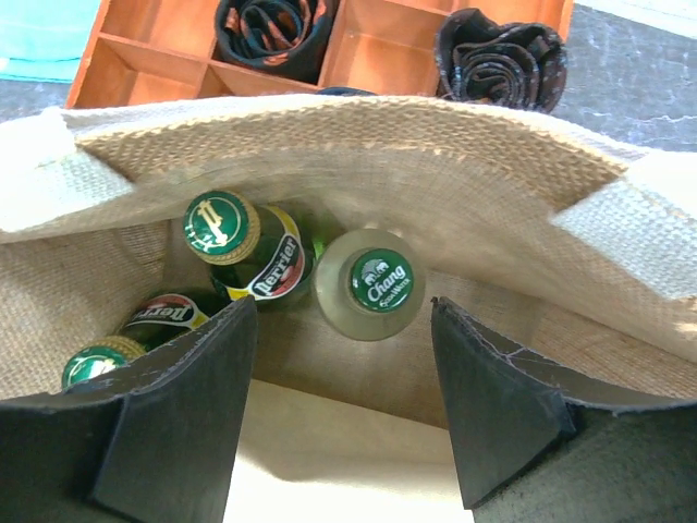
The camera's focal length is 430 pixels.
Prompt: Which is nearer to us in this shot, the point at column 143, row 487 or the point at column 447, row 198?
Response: point at column 143, row 487

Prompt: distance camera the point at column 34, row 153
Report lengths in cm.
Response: 9.4

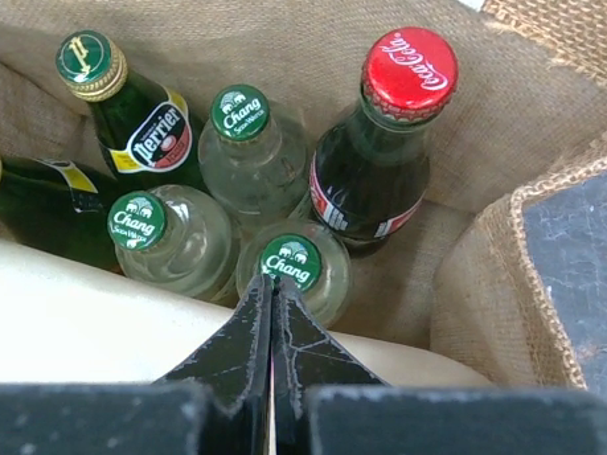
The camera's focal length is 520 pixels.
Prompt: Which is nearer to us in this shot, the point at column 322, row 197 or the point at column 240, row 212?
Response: point at column 322, row 197

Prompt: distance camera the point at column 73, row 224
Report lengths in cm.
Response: 26.3

